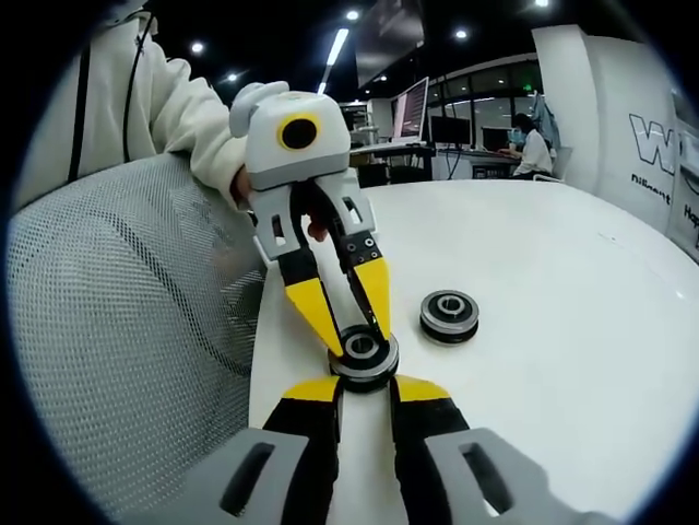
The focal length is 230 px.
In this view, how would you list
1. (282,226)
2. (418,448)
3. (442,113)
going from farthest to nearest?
(442,113) → (282,226) → (418,448)

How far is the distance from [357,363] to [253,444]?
75 mm

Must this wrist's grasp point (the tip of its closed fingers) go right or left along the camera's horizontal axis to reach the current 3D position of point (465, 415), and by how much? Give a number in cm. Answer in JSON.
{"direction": "right", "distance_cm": 5.4}

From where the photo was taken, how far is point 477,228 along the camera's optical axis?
1.014 ft

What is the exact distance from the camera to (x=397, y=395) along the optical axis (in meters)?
0.088

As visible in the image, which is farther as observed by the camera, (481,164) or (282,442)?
(481,164)

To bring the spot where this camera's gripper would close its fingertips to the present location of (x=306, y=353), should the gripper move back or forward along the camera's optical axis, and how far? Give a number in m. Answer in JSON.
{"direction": "forward", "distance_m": 0.026}

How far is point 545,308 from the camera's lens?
15.2 centimetres

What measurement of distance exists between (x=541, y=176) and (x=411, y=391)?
2.152 meters

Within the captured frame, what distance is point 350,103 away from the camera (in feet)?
12.990

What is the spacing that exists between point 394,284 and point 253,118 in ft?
0.581

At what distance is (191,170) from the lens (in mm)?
209

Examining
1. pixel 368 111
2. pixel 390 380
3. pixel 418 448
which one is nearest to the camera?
pixel 418 448

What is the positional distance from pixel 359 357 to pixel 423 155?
840mm

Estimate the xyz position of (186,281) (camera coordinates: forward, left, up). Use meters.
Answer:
(0.157, 0.146, -0.011)

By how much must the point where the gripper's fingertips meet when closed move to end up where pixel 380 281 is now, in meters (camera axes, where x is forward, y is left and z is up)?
(0.008, -0.009, 0.055)

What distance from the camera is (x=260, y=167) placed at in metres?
0.136

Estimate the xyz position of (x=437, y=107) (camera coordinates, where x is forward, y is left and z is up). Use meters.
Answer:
(3.614, -1.568, 3.216)

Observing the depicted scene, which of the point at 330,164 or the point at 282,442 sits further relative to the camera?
the point at 330,164

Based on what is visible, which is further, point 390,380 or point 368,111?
point 368,111

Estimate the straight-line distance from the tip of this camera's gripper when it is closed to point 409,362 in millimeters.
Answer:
31

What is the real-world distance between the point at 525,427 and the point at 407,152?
827 millimetres

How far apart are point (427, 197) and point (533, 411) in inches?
17.88

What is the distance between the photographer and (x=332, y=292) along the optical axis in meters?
0.212

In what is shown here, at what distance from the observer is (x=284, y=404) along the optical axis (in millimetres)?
80

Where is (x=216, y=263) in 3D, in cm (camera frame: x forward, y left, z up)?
(21.1, 14.9, 0.6)

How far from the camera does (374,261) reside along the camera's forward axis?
0.138 meters
